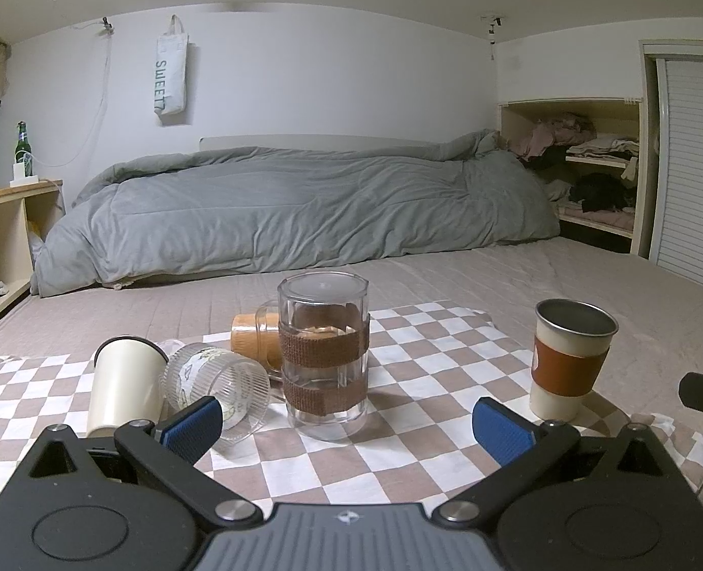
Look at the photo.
Now find how far the cream cup at (125,383) is from point (363,48). (in centimetres) Write numbers in words. If it isn't there, say 'N/A'.
One hundred fifty-two centimetres

Locate a checkered cloth with one point. If it isn't there, say 'N/A'.
(399,449)

I'm wondering how far point (270,80) is from point (403,485). (in centimetres) Write numbers in words.
One hundred forty-two centimetres

Give the pixel coordinates of a brown sleeve. If it isn't there, say 'N/A'.
(570,360)

